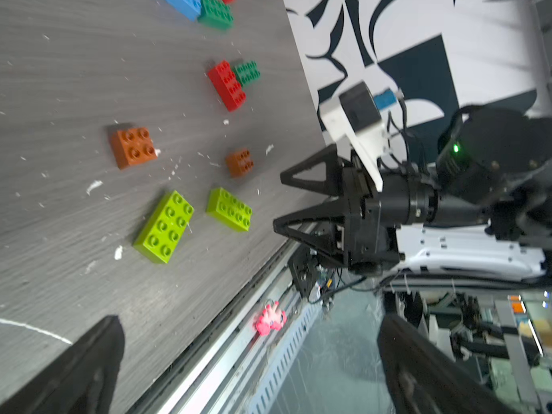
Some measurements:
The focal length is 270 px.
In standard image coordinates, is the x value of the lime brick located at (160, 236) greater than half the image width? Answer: no
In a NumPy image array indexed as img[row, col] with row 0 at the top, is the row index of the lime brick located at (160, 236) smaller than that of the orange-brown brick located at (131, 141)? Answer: no
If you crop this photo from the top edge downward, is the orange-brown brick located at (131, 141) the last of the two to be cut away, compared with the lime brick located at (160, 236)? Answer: no
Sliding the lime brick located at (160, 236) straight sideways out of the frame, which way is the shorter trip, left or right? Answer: left
